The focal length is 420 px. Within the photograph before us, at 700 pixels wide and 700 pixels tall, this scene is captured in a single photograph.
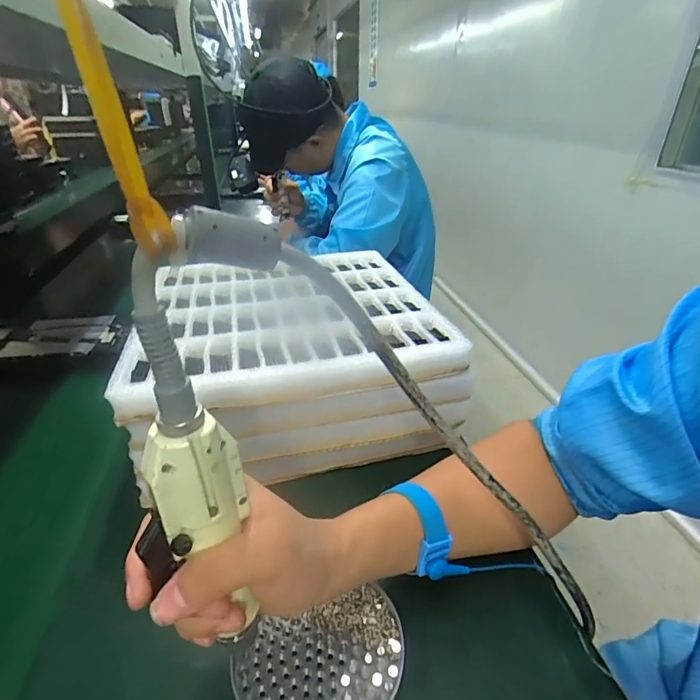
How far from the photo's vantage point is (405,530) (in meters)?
0.296

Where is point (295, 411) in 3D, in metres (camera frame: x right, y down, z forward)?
(-0.052, 0.059, 0.405)

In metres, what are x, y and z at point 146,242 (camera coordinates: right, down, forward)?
(-0.074, -0.039, 0.153)

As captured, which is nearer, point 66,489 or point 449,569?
point 449,569

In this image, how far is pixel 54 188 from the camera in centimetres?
157.0

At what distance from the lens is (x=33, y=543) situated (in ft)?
1.746

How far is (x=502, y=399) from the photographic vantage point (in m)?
1.831

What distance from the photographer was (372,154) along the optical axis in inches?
32.56

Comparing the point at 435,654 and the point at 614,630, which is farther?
the point at 614,630

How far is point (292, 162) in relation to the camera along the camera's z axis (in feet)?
2.911

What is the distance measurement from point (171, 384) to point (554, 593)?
32.9 centimetres

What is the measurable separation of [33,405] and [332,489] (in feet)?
1.561

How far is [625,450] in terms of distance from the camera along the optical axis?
0.967 feet

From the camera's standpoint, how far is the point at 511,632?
0.316 meters

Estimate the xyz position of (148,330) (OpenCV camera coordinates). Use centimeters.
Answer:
(-7.9, -0.8, 16.6)

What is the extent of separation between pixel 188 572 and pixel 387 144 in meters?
0.834

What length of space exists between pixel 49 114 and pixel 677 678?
8.065 ft

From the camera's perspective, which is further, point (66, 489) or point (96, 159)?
point (96, 159)

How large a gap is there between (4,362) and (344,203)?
2.016 ft

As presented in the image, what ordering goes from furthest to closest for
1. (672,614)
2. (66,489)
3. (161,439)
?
(672,614) > (66,489) > (161,439)

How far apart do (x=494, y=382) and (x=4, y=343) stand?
166.4 cm

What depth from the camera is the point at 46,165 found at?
1590 mm

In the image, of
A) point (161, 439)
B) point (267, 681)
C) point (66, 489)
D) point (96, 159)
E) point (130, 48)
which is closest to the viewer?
point (161, 439)
